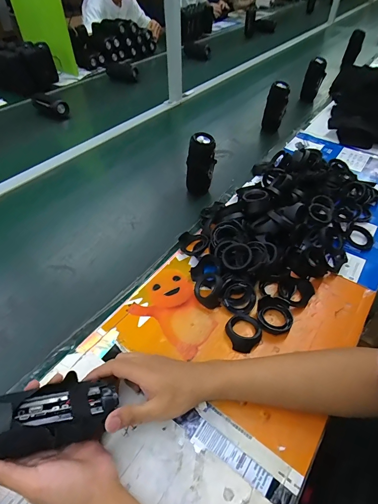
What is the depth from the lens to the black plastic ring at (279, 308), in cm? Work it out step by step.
Opposite edges: (275, 297), (275, 335)
True span parallel to the image plane ≈ 6.7 cm
Apparent span = 335 - 297 = 38 px
Focal length ≈ 300 px
Depth = focal length × true span / apparent span = 300 × 6.7 / 38 = 52.9 cm
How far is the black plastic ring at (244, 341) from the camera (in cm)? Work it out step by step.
Opposite edges: (242, 314), (242, 353)
True span parallel to the image plane ≈ 6.8 cm
Apparent span = 353 - 314 = 39 px
Depth = focal length × true span / apparent span = 300 × 6.8 / 39 = 52.3 cm
